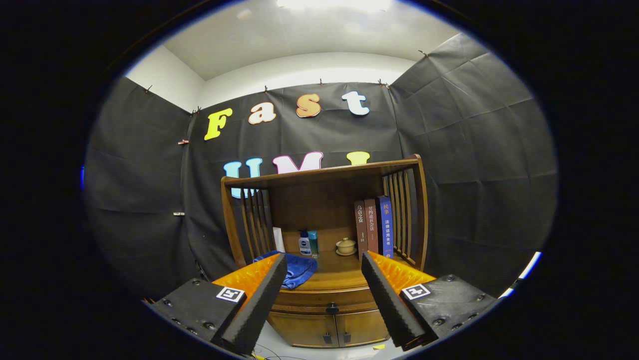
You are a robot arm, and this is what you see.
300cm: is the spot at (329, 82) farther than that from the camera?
no

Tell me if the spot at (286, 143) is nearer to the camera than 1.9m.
yes

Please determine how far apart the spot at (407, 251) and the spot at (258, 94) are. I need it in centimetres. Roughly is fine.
163cm

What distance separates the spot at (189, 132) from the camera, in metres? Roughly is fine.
1.06m

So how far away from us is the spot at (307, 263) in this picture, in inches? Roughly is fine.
19in

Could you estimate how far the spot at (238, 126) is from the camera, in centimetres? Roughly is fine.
110cm

